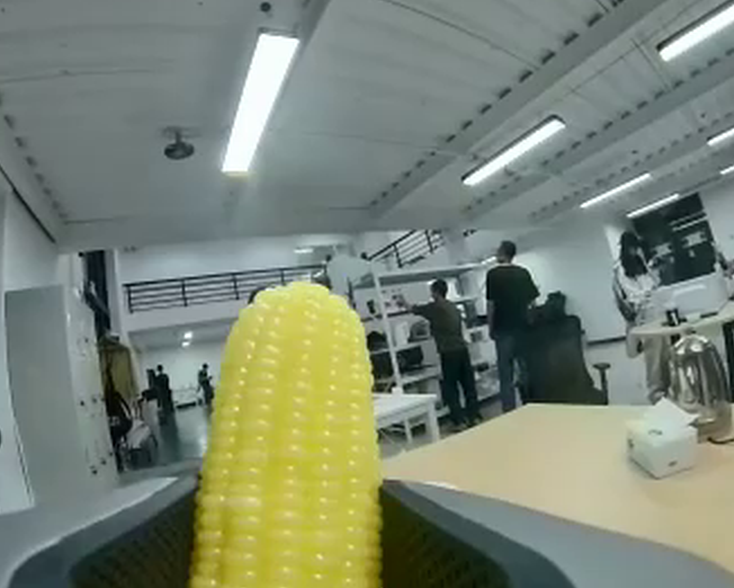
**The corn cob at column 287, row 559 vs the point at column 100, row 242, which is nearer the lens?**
The corn cob at column 287, row 559.

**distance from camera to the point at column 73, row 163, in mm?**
Approx. 1884 millimeters.

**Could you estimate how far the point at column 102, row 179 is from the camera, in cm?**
Approx. 220.5 centimeters.

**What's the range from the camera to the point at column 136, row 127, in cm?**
Approx. 186.8 centimeters.

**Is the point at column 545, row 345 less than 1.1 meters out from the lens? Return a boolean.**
False

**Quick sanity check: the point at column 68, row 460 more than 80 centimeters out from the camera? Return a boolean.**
True

